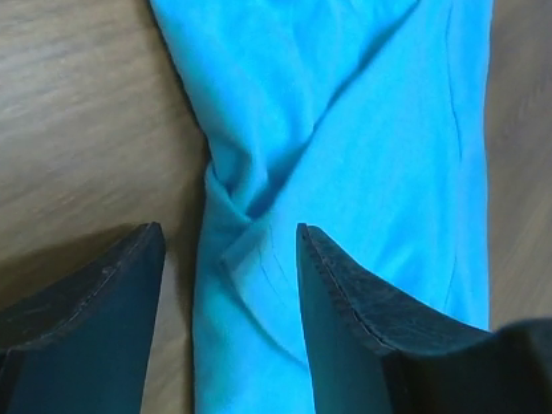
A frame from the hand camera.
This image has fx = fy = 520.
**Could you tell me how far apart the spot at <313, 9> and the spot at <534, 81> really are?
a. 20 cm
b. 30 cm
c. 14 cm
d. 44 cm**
b

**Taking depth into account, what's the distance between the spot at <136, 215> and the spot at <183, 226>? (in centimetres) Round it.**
2 cm

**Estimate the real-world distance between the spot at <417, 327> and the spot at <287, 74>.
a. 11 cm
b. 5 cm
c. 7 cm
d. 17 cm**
a

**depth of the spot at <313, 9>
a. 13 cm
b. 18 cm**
b

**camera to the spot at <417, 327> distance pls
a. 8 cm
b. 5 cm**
a

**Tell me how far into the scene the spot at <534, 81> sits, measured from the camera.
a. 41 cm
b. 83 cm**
a

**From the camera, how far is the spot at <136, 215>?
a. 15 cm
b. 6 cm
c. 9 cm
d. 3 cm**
a

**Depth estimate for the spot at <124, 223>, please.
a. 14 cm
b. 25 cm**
a

